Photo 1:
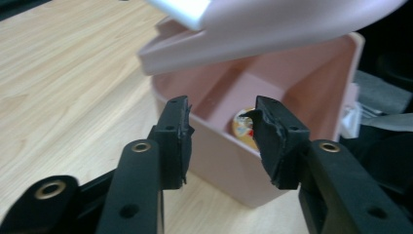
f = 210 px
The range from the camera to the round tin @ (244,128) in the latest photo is 283mm.
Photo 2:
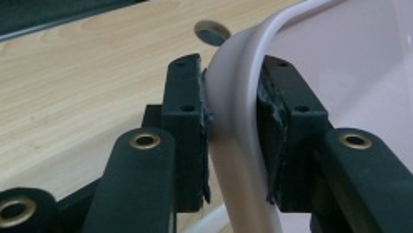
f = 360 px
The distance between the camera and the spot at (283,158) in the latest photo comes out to 85mm.
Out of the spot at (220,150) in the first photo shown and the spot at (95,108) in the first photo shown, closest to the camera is the spot at (220,150) in the first photo shown.
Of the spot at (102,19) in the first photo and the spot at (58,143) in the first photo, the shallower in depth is the spot at (58,143) in the first photo.
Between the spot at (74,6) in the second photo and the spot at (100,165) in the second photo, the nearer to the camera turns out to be the spot at (100,165) in the second photo.
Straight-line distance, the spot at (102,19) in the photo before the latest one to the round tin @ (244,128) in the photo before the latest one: 357mm.
